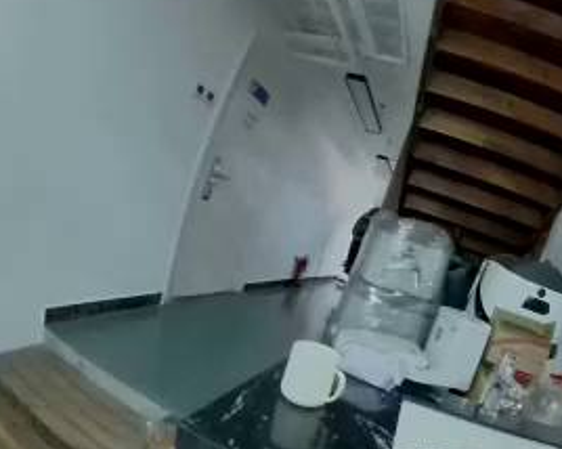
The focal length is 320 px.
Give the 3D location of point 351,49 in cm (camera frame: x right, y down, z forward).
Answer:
(49.1, -150.5, 264.5)

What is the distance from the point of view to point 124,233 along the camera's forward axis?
7.230ft

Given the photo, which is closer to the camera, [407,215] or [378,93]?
[407,215]

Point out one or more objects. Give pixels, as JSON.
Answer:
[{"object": "wrapped water jug", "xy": [397, 282]}]

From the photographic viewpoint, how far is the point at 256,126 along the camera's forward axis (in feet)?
9.925

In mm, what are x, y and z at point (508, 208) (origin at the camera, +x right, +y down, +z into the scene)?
(1838, -223, 2216)

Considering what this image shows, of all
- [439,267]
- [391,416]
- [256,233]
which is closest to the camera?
[391,416]

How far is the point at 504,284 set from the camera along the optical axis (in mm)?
1412

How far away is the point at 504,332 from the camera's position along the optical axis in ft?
3.779

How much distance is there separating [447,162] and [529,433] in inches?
85.72

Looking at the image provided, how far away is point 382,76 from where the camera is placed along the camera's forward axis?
3238 mm

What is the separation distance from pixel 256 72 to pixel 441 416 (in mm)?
2844

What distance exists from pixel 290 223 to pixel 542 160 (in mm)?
2924

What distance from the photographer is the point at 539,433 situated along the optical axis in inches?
19.45

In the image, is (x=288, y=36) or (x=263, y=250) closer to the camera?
(x=288, y=36)

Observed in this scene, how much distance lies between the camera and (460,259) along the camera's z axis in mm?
2240

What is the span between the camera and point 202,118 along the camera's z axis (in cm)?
248.8

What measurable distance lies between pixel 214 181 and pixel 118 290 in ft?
3.640
